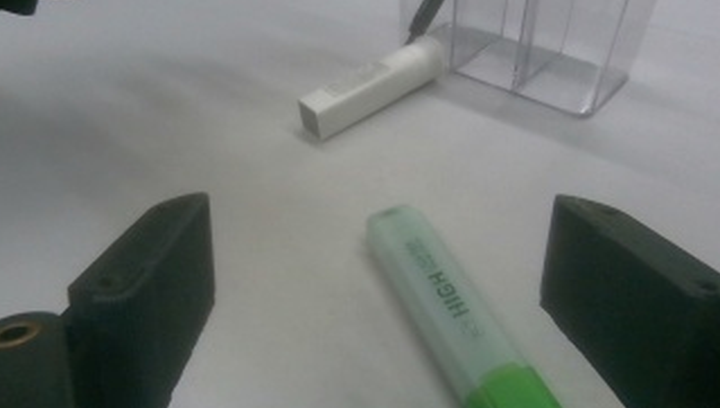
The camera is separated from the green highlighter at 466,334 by 16.0 centimeters.
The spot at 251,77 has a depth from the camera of 31.3 centimeters.
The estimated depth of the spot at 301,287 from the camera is 19.5 centimeters.
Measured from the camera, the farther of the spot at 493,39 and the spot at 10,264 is the spot at 493,39.
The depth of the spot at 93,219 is 22.8 centimeters.
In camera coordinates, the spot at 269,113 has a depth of 28.3 centimeters.
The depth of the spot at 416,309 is 17.3 centimeters.
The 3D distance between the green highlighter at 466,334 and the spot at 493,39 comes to 17.5 centimeters.
